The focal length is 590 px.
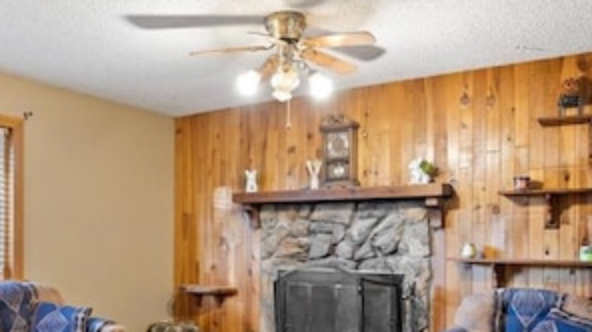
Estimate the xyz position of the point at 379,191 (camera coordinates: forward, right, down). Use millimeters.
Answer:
(4638, 625, 208)

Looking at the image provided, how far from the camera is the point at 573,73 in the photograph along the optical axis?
169 inches

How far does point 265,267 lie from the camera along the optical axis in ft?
17.0

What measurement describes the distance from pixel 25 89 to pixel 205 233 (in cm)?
208

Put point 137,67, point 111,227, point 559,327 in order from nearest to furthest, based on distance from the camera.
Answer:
point 559,327, point 137,67, point 111,227

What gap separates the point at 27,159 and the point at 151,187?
4.56ft

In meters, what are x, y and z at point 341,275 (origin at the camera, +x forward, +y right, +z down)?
(4.77, 0.36, 0.89)

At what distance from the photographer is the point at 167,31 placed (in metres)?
3.55

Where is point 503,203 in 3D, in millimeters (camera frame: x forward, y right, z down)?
(4395, 1469, 285)

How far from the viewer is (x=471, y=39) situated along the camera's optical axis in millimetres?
3892

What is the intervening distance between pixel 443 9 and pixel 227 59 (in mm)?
1473

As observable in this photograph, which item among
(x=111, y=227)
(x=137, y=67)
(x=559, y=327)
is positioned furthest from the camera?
(x=111, y=227)

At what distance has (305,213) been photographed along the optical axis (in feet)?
16.7

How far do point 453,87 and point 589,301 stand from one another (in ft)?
5.96

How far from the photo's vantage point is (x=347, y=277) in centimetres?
474

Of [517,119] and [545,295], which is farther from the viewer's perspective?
[517,119]

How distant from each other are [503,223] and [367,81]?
58.9 inches

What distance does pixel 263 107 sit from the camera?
5.42 m

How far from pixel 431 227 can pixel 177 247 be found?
254cm

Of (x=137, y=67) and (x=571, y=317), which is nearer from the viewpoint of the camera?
(x=571, y=317)

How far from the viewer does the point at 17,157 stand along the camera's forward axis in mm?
4298

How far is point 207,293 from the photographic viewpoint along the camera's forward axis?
5.37 metres

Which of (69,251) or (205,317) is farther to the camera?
(205,317)
